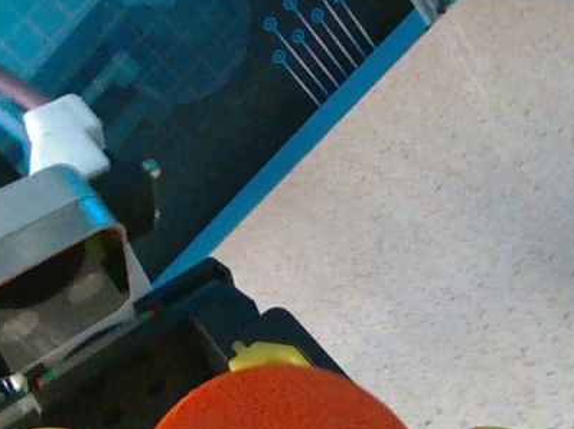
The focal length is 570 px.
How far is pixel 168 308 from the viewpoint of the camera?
0.594 feet

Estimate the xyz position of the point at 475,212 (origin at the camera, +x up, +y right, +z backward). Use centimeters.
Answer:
(0.1, 16.7, -51.2)

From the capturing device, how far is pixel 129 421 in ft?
0.559

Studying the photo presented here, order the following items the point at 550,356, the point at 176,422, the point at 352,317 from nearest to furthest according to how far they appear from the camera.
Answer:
1. the point at 176,422
2. the point at 550,356
3. the point at 352,317

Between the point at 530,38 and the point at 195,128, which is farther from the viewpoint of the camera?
the point at 195,128

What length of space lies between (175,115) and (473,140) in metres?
0.370

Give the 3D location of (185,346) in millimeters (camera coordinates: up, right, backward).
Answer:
(-42, -33, -177)

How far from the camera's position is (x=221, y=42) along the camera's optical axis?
28.33 inches

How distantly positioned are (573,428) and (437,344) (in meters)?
0.118

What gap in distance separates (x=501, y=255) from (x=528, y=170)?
88 millimetres

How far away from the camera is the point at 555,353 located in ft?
1.281

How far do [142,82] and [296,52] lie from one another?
0.210 m

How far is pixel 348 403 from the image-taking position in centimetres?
8.7

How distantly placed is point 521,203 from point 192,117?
0.426m

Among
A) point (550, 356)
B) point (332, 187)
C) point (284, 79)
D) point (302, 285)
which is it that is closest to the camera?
point (550, 356)

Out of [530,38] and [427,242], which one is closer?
[427,242]

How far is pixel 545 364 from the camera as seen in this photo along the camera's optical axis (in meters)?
0.390

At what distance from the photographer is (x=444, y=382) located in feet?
1.403

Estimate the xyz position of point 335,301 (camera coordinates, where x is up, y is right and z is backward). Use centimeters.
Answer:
(-8.5, 4.6, -55.0)

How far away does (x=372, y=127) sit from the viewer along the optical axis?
688mm

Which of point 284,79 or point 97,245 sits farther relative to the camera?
point 284,79

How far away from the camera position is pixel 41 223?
0.119 metres
